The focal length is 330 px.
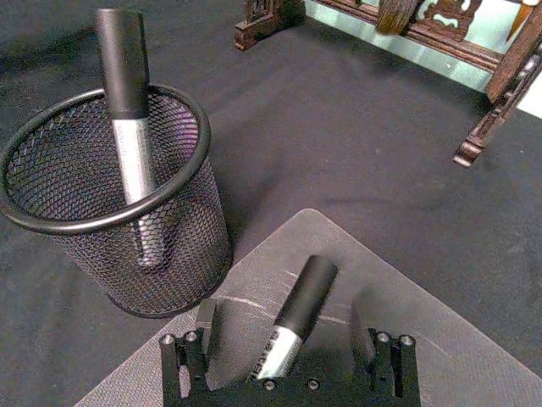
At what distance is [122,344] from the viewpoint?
0.180 metres

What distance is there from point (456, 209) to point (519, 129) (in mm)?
113

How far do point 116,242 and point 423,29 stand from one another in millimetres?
269

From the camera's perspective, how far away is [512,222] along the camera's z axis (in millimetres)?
220

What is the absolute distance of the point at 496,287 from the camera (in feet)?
0.638

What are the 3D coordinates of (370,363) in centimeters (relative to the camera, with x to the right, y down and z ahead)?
(4.0, 6.4, 13.2)

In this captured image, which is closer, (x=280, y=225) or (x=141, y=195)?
(x=141, y=195)

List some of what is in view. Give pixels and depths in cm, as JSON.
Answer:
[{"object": "holder", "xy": [179, 222], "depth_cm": 13.9}, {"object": "marker", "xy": [292, 312], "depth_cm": 17.0}]

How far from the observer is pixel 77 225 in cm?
11.0

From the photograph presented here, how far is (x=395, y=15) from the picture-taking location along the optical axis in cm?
24.3

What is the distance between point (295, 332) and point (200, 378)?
5.9 cm

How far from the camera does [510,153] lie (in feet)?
0.846

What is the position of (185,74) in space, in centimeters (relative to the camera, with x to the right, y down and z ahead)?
(-8.3, -12.9, 33.1)

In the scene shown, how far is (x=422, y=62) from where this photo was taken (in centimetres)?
33.1

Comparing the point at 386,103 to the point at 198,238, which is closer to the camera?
the point at 198,238

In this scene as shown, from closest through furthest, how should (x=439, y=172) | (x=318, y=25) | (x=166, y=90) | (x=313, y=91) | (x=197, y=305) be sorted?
1. (x=166, y=90)
2. (x=197, y=305)
3. (x=439, y=172)
4. (x=313, y=91)
5. (x=318, y=25)

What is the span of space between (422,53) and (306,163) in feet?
0.613

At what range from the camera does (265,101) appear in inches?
11.93
